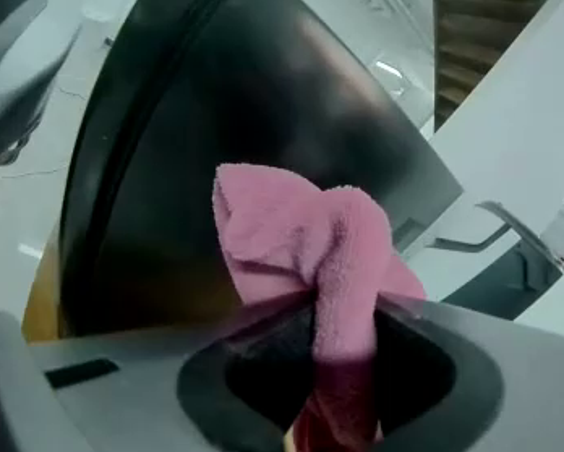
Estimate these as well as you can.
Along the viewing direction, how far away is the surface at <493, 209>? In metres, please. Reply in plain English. The surface at <493, 209> appears at a camera distance of 0.94 metres.
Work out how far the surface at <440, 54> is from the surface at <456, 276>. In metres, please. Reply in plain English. The distance of the surface at <440, 54> from the surface at <456, 276> is about 2.42 metres.
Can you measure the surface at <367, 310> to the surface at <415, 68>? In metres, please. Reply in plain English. The estimated distance from the surface at <415, 68> to the surface at <367, 310> is 4.64 metres.
